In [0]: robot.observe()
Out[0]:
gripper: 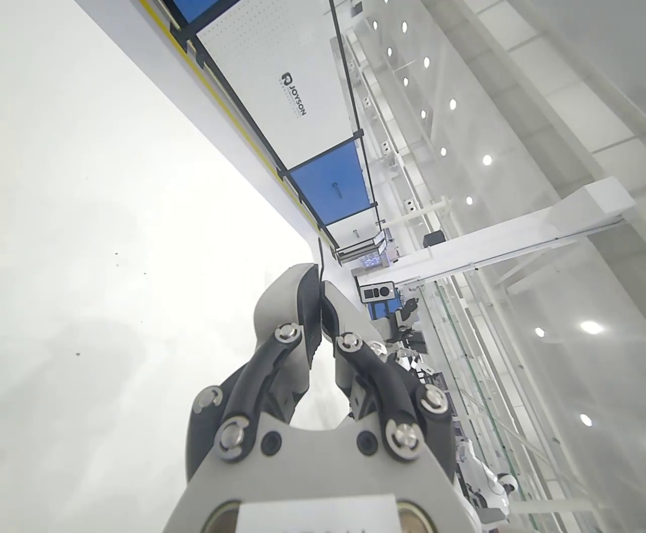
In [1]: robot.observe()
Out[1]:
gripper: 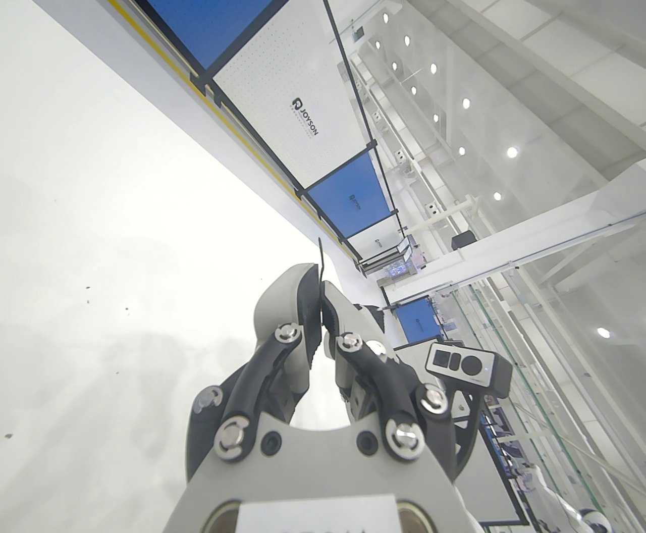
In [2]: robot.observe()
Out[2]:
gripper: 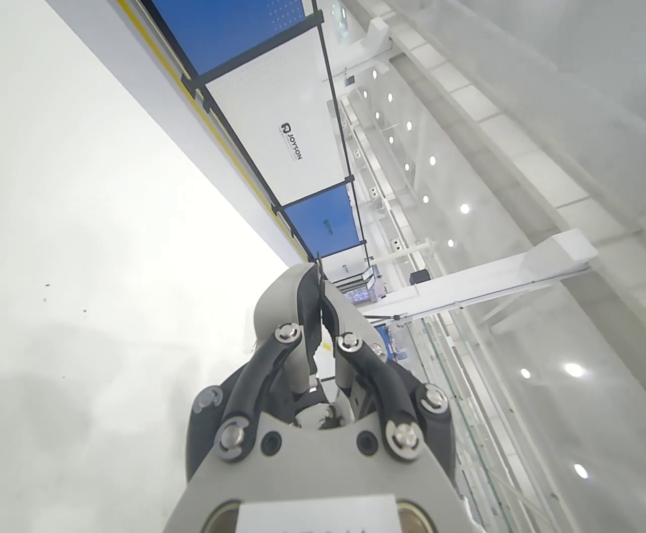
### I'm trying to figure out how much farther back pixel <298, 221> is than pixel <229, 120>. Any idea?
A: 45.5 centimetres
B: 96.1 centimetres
B

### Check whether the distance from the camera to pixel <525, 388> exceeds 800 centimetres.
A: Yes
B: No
B

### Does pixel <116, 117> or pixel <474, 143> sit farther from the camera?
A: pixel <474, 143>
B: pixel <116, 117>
A

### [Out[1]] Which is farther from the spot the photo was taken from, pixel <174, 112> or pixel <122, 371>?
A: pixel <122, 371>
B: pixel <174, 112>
B

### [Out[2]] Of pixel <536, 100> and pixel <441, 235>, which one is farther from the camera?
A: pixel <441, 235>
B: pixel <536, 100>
A

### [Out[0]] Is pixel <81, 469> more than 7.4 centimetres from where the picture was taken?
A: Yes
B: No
A

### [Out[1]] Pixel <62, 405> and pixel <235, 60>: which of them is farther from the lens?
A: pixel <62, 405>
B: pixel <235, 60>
B

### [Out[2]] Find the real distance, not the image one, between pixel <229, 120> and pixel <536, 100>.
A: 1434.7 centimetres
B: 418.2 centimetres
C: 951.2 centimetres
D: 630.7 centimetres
B

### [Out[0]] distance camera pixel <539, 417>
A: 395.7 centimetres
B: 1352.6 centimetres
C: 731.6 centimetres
A

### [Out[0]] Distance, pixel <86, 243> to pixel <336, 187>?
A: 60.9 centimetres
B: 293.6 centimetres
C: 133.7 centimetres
B

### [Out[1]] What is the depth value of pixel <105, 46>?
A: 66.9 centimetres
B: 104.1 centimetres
B

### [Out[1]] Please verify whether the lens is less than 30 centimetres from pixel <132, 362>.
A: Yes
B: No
A

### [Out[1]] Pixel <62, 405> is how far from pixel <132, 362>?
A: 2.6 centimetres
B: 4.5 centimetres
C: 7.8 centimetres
B

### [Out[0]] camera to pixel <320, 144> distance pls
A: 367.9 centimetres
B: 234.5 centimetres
B

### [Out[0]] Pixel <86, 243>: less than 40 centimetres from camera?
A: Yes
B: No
A

